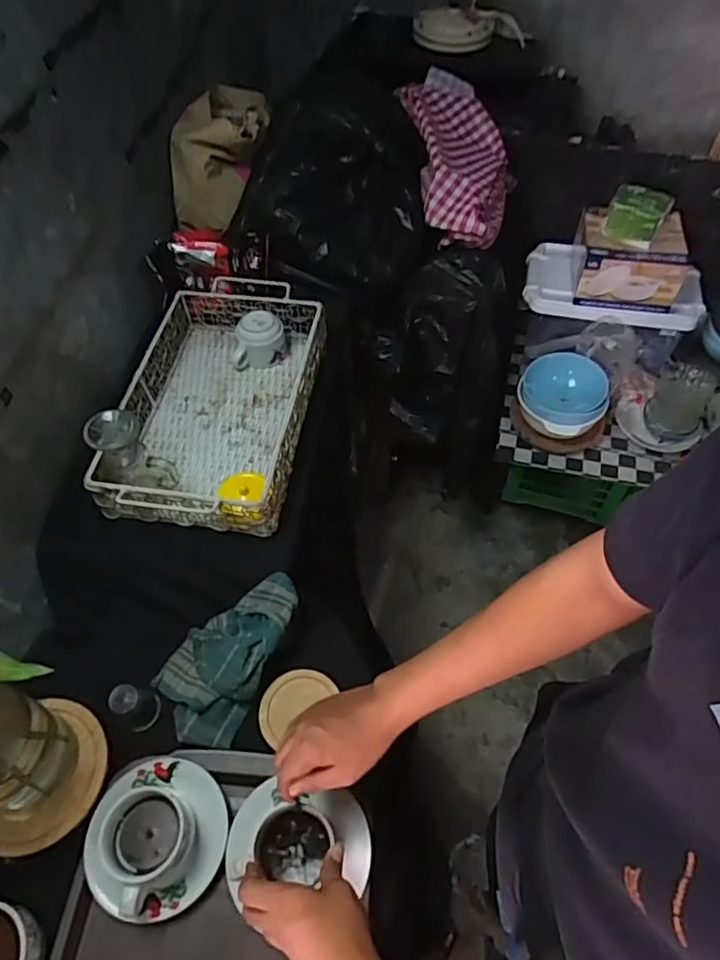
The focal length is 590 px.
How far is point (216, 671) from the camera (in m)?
0.709
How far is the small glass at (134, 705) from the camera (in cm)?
68.7
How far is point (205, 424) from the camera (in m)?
0.835
